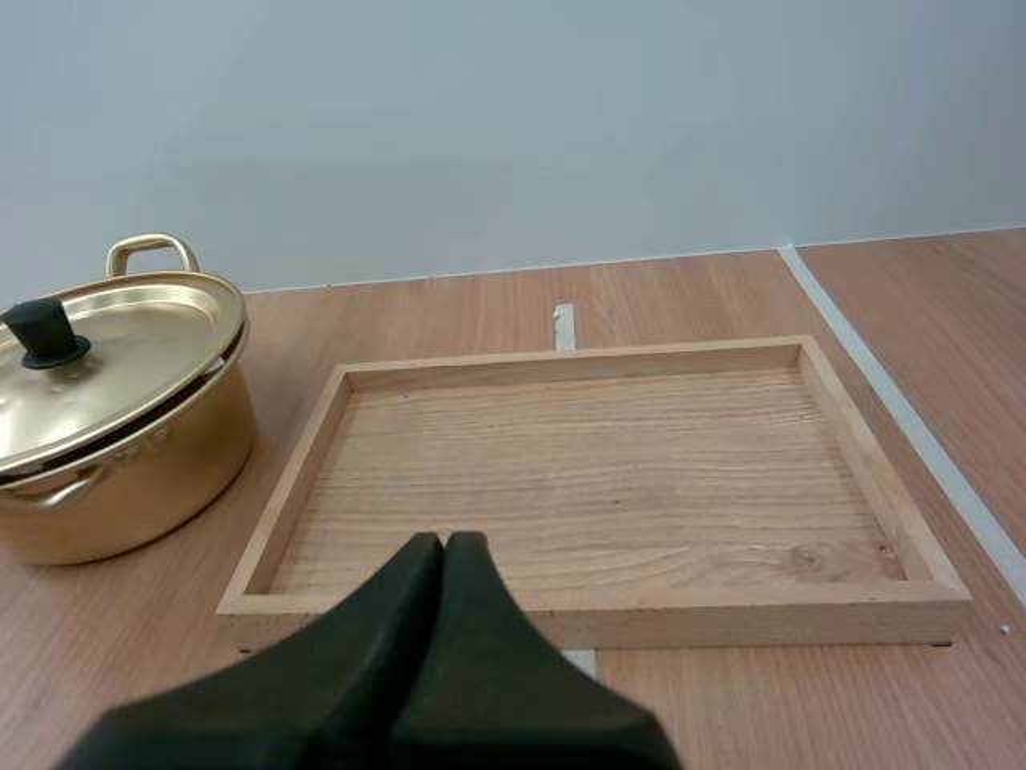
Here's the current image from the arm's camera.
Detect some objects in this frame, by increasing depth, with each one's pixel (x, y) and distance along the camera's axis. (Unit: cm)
- gold metal pot: [108, 449]; 24.0 cm
- wooden tray: [725, 493]; 26.6 cm
- gold pot lid: [79, 364]; 28.0 cm

